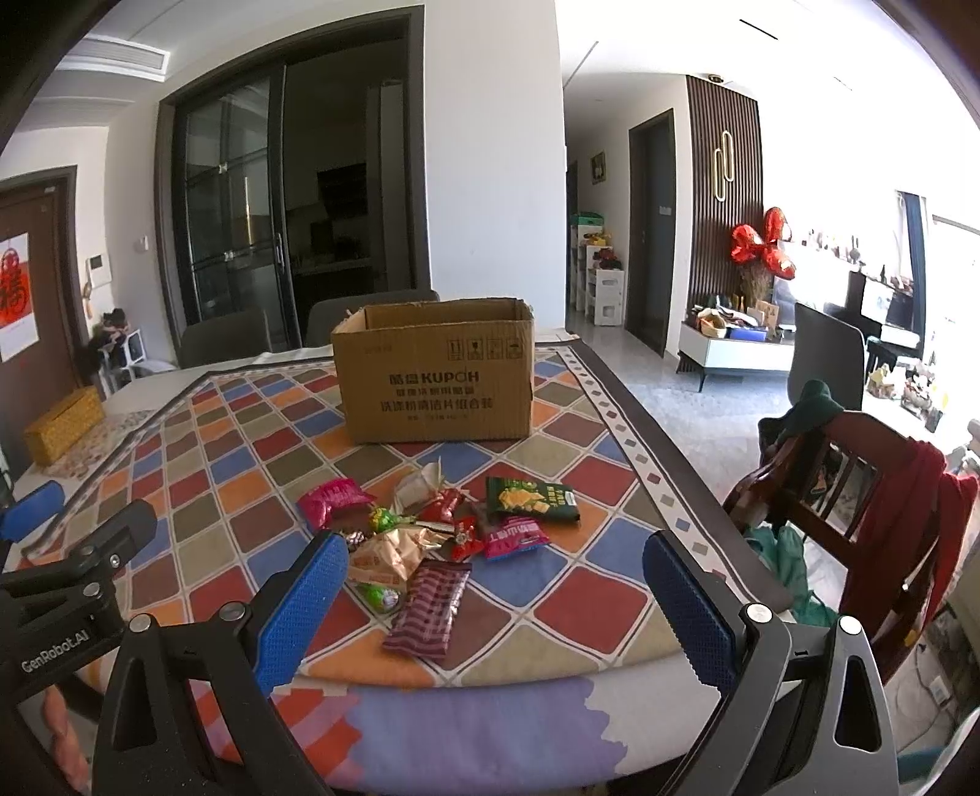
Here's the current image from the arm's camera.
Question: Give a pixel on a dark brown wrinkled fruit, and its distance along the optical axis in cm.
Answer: I'd need a view that shows the dark brown wrinkled fruit, and this one doesn't.

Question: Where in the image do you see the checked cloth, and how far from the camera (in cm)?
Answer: (245, 478), 40 centimeters

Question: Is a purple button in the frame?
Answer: no

